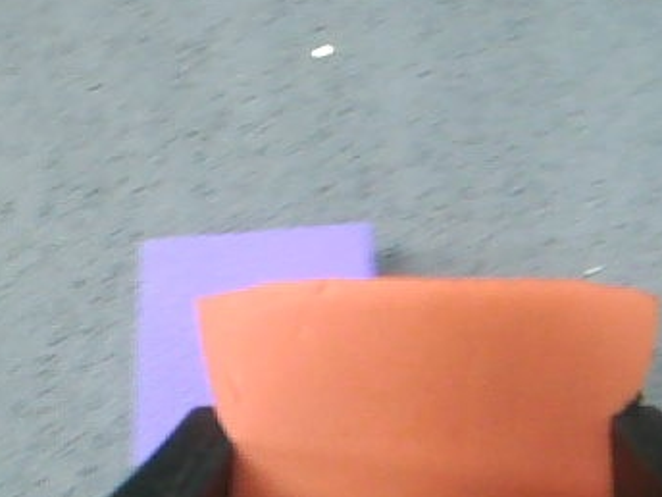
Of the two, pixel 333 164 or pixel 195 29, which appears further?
pixel 195 29

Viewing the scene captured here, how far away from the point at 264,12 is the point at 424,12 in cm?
6.1

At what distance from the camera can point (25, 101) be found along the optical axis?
0.360m

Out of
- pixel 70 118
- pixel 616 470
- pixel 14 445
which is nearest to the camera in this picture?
pixel 616 470

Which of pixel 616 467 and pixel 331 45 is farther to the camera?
pixel 331 45

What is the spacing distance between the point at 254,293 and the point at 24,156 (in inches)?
10.16

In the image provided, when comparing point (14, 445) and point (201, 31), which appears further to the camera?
point (201, 31)

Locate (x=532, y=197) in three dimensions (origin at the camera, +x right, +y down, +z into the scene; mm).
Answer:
(68, -17, 315)

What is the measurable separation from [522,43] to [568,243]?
86mm

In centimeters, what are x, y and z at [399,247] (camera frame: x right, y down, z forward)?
(2.3, 0.0, 31.2)

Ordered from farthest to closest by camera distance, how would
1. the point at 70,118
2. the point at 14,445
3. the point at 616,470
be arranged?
1. the point at 70,118
2. the point at 14,445
3. the point at 616,470

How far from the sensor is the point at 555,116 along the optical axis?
330mm

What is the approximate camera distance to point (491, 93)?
1.108ft

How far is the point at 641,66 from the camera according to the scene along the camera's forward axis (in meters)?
0.336

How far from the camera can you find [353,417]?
107 mm

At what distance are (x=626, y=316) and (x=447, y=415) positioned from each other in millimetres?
25

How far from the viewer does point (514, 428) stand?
107 millimetres

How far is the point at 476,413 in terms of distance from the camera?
10.7 centimetres

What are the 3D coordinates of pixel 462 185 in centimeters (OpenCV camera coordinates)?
(4.5, -2.1, 32.1)

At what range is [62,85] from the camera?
1.185 feet

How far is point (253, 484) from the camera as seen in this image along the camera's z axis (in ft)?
0.354

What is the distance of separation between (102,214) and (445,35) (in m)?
0.140
